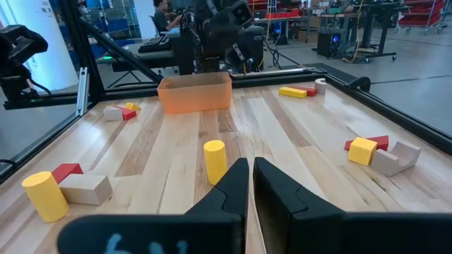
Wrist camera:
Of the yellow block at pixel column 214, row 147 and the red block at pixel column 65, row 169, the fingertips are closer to the yellow block.
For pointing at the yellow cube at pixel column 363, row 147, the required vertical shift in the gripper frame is down.
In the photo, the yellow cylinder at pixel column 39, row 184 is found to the left of the gripper.
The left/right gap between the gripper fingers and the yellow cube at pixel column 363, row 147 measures 19.5 centimeters to the right.
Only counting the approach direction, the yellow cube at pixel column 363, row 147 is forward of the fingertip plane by 22.0 centimeters.
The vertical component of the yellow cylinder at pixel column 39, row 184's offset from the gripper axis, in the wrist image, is 10.0 centimeters down.
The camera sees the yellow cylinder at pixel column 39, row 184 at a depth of 26.9 centimeters.
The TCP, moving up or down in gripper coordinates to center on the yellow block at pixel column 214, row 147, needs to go 7.8 centimeters down.
